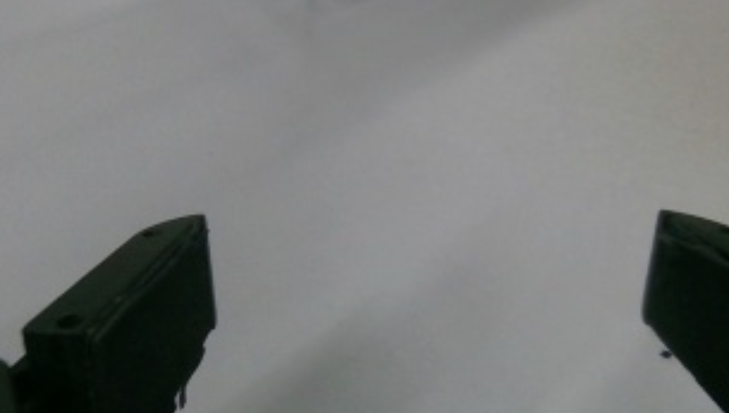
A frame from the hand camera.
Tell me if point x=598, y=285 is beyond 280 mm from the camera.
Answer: No
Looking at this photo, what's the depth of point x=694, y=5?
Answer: 25.5 cm
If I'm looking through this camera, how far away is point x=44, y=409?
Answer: 6.3 cm
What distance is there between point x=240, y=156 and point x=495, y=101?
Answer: 10.1 cm
